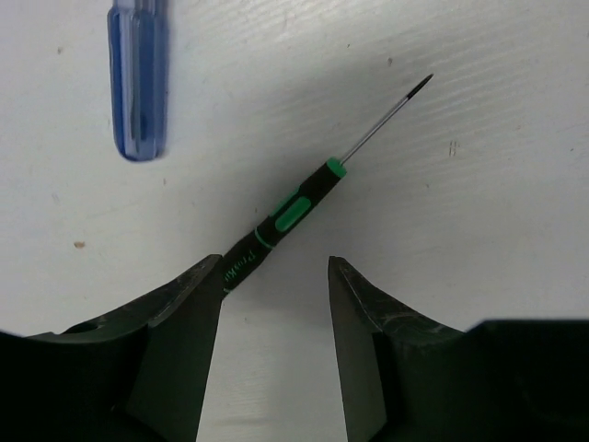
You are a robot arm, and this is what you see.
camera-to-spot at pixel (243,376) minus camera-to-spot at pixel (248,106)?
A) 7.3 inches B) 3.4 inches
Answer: B
